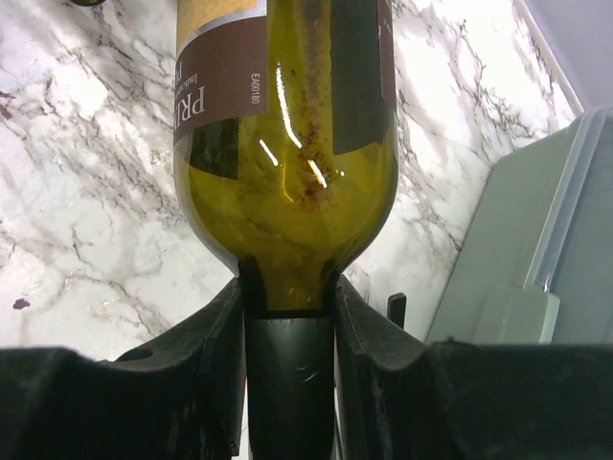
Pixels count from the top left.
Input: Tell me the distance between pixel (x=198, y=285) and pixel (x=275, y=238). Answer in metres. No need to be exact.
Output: roughly 0.22 metres
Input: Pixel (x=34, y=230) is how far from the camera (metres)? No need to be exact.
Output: roughly 0.27 metres
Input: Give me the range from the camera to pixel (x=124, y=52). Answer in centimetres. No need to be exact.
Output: roughly 29 centimetres
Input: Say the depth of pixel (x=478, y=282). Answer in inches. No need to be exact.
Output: roughly 13 inches
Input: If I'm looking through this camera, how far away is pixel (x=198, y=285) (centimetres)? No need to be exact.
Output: roughly 30 centimetres
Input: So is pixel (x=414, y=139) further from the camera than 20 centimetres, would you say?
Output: yes
